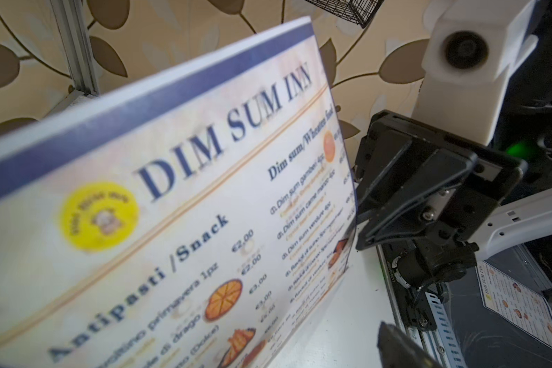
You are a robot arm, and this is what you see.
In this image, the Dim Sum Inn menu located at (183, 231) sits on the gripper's left.
